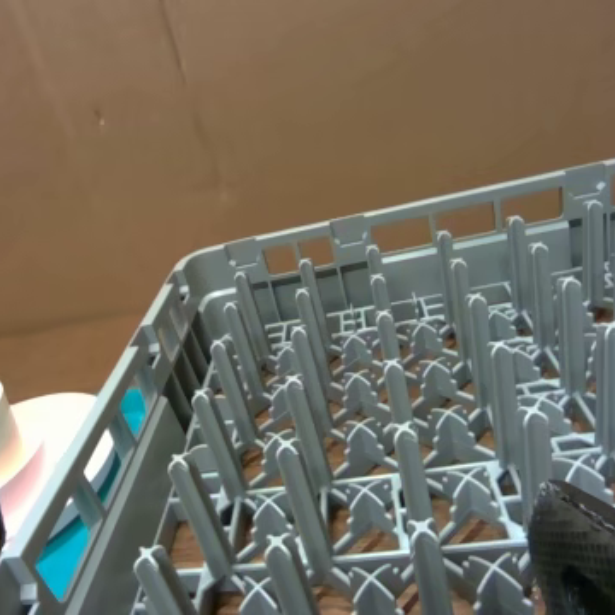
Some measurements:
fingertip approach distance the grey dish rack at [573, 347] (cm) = 22.4
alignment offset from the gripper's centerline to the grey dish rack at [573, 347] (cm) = 18.7 to the right and 9.2 down
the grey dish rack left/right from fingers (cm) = 18.7 to the right
